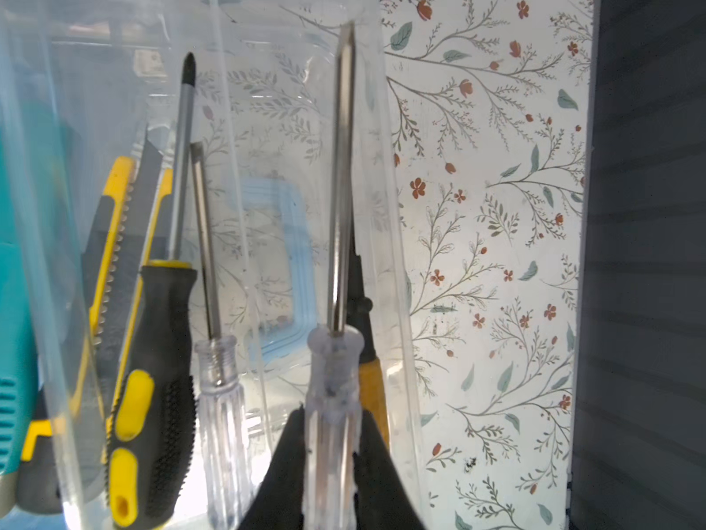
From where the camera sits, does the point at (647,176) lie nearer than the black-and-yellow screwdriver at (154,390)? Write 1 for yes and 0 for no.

0

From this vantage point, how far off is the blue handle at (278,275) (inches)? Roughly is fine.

9 inches

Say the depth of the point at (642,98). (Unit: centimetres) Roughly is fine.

36 centimetres

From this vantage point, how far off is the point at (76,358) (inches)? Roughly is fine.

5 inches

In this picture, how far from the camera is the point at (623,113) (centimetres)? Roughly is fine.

38 centimetres

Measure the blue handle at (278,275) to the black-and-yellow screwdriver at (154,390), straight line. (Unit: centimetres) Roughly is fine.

14 centimetres

